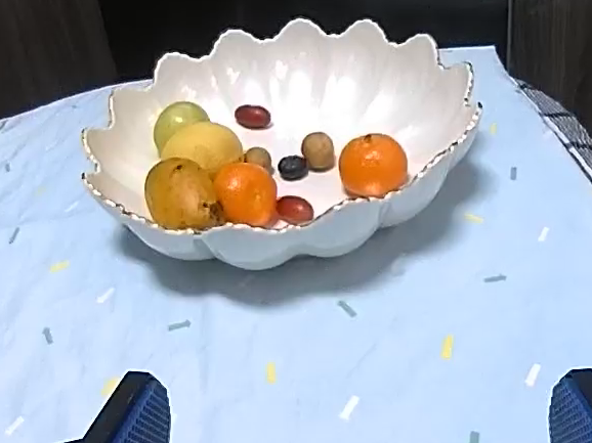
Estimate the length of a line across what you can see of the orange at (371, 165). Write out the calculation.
True size ≈ 4.6 cm
Opposite edges: (339, 165), (407, 165)
Size in the image = 407 - 339 = 68 px
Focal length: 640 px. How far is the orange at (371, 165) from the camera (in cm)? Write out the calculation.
Distance from the camera = focal length × true size / size in the image = 640 × 4.6 / 68 = 43.3 cm
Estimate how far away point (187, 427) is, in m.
0.310
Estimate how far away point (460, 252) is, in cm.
39.9
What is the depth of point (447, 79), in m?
0.468
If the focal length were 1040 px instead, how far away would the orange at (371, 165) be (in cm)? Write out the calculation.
Distance from the camera = focal length × true size / size in the image = 1040 × 4.6 / 68 = 70.4 cm
